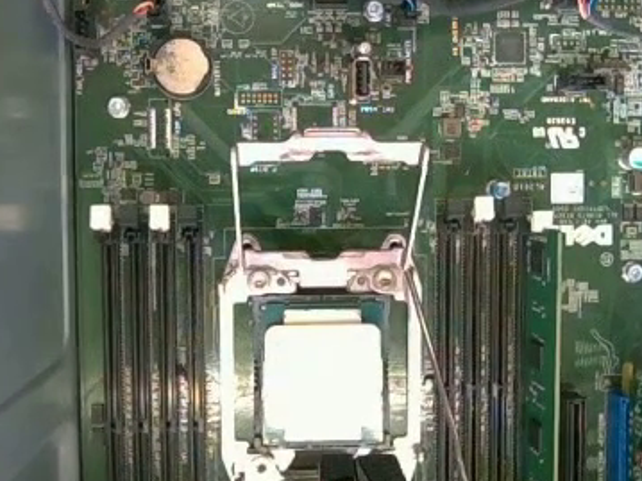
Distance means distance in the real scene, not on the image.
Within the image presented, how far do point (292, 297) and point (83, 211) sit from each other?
84 mm

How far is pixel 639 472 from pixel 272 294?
0.150 m

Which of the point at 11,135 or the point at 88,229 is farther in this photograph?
the point at 88,229

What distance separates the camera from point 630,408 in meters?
0.268

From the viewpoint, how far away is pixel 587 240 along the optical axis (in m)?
0.275

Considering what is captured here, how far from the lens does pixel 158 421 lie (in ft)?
0.879

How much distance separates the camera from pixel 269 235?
0.268m

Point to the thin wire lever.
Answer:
[440,387]

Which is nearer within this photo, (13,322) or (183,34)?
(13,322)

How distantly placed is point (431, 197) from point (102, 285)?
12.8 cm

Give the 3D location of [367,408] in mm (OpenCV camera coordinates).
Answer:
(17, 62, 267)

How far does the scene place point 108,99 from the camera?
0.261 meters

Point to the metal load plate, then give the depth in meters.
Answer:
[328, 154], 0.269 meters

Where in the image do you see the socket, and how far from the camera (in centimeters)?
[251,313], 26.8 centimeters

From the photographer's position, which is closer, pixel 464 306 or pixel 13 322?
pixel 13 322

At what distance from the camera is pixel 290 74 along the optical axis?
10.39 inches

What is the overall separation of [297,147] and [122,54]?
0.074 meters

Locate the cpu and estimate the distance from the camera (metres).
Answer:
[322,385], 0.265 metres

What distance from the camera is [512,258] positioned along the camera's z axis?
0.271m

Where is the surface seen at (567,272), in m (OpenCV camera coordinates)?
(0.096, 0.012, 0.276)

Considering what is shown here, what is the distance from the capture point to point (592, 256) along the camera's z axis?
10.86 inches

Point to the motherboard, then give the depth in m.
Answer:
[285, 43], 0.263 m
